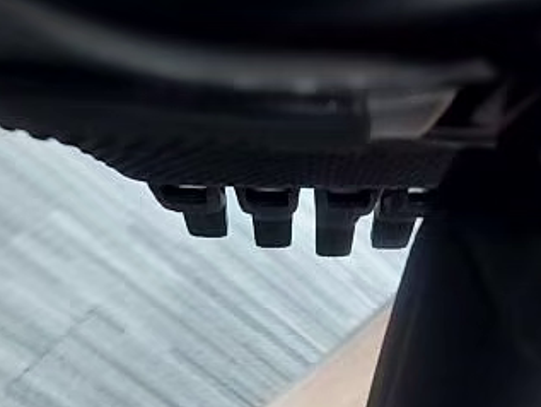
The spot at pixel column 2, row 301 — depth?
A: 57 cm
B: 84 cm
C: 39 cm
B

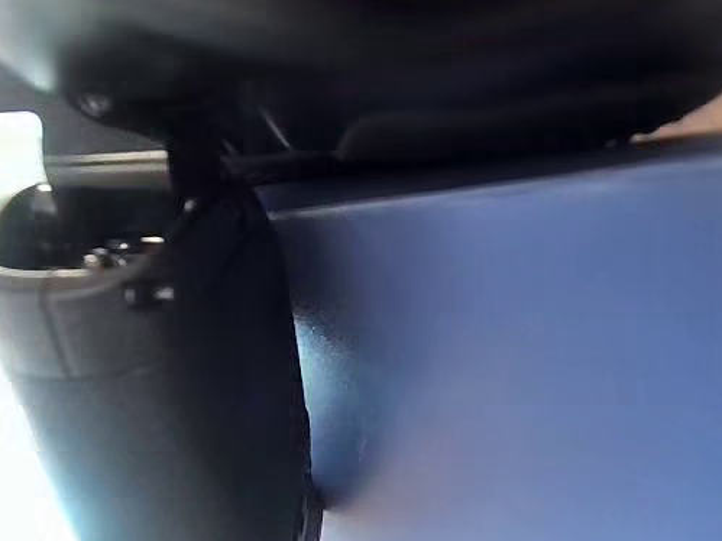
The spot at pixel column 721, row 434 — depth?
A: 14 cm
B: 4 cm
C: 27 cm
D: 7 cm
D

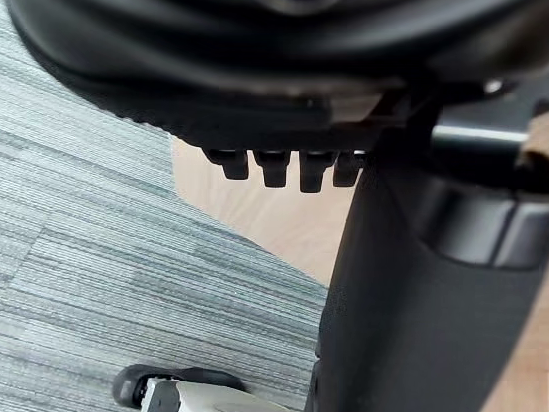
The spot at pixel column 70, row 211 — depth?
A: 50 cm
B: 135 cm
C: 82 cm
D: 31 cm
A

